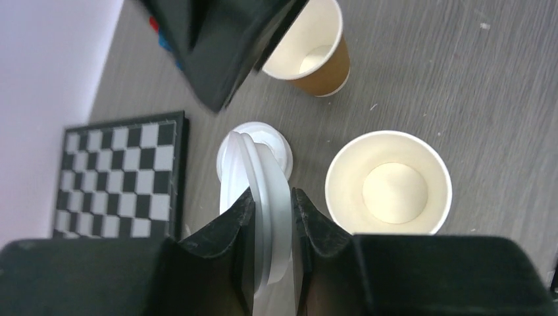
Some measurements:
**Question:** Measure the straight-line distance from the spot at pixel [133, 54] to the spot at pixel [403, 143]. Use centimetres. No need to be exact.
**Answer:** 50

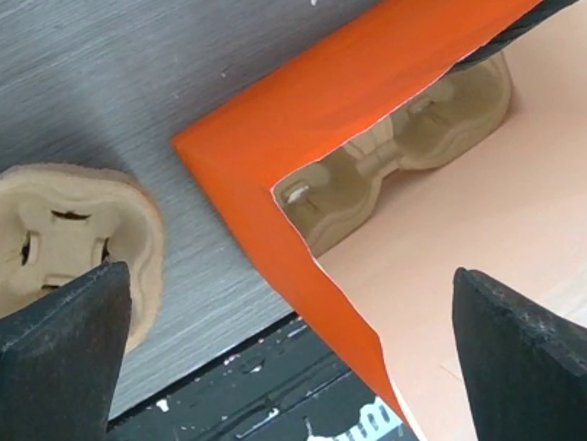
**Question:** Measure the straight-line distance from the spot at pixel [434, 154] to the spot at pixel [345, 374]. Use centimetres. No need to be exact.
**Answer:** 18

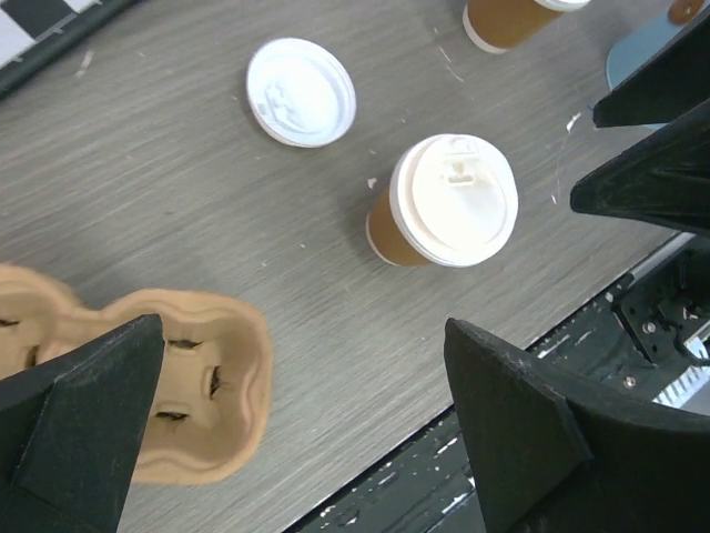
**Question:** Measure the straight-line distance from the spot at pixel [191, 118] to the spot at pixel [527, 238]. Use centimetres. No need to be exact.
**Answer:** 31

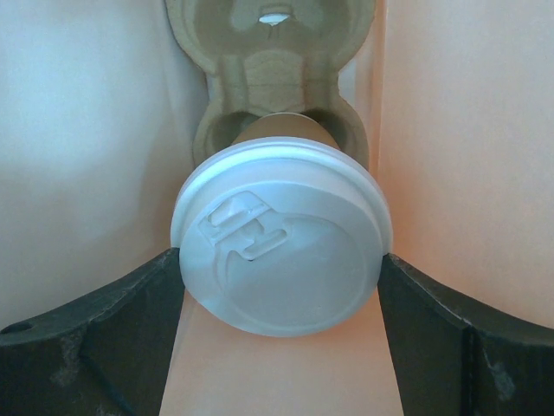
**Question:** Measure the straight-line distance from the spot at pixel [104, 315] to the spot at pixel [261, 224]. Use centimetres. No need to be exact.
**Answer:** 6

